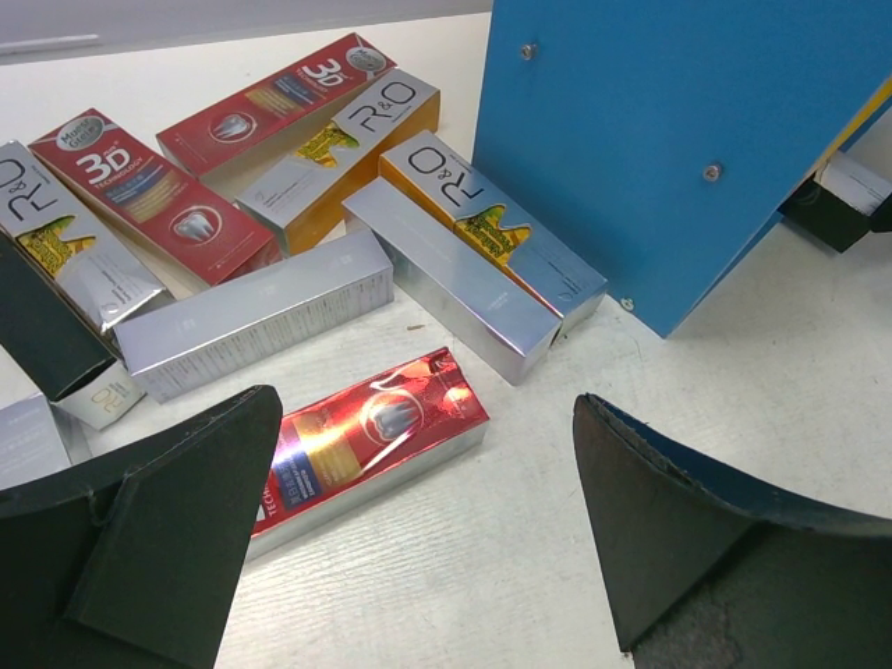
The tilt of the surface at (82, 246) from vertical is 88°.
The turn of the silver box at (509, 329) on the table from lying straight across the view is 44°.
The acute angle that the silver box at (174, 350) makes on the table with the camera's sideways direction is 30°.
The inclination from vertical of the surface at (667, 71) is 0°.
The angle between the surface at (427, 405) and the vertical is 88°.
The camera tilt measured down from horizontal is 60°.
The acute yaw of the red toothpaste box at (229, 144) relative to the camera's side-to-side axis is 47°.
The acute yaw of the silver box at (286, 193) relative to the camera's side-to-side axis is 56°.
